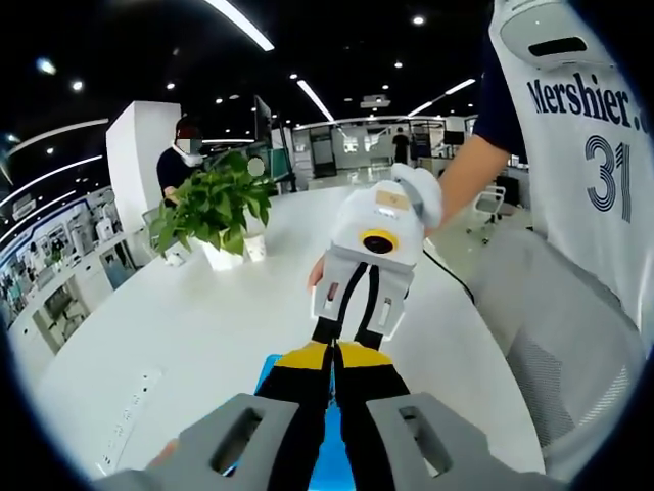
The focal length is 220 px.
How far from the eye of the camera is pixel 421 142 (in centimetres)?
504.8

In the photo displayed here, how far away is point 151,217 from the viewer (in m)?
2.13

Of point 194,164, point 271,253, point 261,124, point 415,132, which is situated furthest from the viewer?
point 415,132

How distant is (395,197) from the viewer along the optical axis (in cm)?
14.9

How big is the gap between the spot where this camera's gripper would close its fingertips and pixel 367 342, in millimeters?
62

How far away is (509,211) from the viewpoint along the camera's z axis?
70.45 inches

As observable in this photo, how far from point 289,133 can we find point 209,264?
18.442ft

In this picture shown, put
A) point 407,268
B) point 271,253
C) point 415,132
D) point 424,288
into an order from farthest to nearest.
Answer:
point 415,132 → point 271,253 → point 424,288 → point 407,268

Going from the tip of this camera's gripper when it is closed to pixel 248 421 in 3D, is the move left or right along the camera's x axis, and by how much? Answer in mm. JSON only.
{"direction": "left", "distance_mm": 28}

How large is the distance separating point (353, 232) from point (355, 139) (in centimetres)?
586.1

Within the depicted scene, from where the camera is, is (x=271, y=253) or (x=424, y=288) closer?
(x=424, y=288)

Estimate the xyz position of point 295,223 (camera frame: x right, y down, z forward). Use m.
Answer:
(-0.151, -0.107, 0.945)

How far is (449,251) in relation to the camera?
1982mm

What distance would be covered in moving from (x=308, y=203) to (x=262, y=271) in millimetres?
809

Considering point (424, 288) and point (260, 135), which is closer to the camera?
point (424, 288)

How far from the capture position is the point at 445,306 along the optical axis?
1.159ft

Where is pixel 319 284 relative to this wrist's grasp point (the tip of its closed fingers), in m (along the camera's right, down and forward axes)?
(-0.013, -0.026, 0.074)

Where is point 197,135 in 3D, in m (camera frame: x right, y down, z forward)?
(-0.950, -0.806, 1.184)

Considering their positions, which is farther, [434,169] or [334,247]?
[434,169]

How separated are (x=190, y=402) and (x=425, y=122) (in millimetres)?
6580

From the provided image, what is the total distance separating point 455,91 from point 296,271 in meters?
5.44

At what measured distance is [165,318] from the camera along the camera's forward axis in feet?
1.32

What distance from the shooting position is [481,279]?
13.73 inches

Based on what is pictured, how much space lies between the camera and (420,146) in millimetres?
5077

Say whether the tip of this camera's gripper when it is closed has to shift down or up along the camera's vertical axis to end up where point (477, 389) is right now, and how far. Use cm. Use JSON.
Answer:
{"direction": "down", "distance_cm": 13.0}

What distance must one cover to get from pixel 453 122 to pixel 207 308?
6.93m

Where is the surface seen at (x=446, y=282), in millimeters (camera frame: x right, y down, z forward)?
(251, 76, 415)
